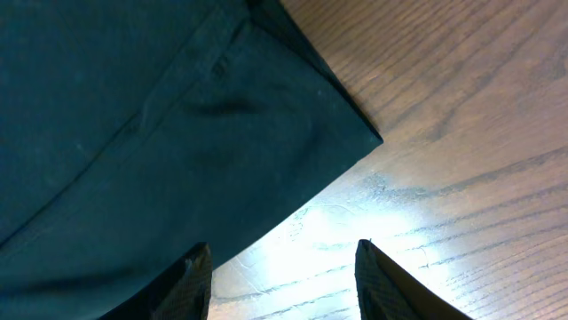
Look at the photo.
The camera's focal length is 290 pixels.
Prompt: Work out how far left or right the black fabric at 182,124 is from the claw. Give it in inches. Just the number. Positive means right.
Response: -3.0

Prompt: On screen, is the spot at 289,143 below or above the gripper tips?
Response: Above

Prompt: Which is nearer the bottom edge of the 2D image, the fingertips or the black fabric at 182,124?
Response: The fingertips

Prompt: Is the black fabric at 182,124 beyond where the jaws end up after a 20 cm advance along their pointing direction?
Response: Nope

